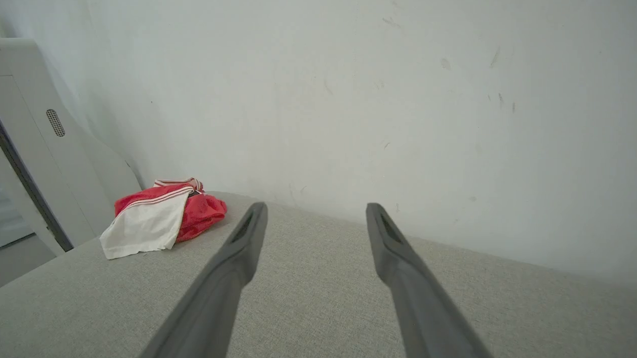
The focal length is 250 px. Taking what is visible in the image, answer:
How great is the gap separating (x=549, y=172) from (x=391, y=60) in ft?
0.947

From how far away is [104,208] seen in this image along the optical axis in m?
0.910

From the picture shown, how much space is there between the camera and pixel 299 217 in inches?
18.40

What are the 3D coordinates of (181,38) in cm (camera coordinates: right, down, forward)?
(-34.1, -35.1, 60.9)

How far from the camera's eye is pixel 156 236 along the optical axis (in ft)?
1.290

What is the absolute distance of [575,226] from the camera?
1.185 feet

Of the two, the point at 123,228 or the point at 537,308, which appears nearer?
the point at 537,308

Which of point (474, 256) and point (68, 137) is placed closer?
point (474, 256)

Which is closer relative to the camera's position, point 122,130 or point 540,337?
point 540,337

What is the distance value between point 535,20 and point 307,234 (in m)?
0.425

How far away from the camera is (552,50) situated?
0.988ft

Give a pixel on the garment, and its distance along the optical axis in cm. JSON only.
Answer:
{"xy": [163, 217], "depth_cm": 40.2}

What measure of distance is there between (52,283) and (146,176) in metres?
0.784

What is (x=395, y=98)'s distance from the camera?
0.419m

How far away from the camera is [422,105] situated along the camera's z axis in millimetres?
403

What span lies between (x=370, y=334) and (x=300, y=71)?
1.458 feet

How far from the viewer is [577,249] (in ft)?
1.217

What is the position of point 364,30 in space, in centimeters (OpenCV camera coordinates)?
(7.5, -24.1, 40.1)
